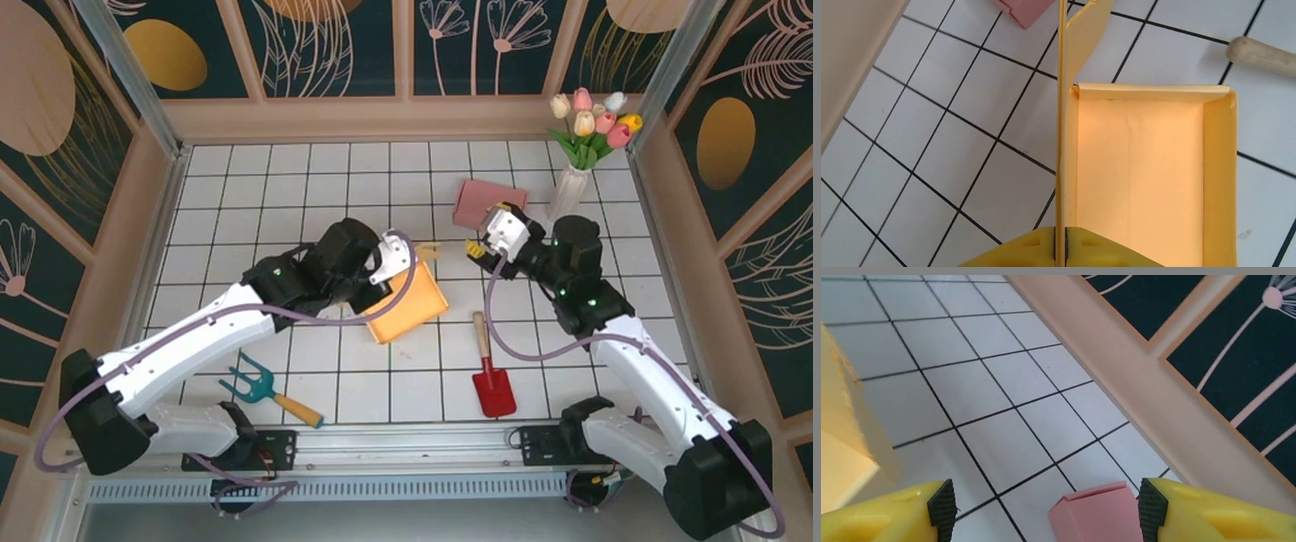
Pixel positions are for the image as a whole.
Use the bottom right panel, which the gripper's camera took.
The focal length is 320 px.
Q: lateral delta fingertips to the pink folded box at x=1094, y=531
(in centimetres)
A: My estimate is 5.4 cm right.
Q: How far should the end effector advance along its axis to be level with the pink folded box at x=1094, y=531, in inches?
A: The pink folded box at x=1094, y=531 is 6.4 in ahead.
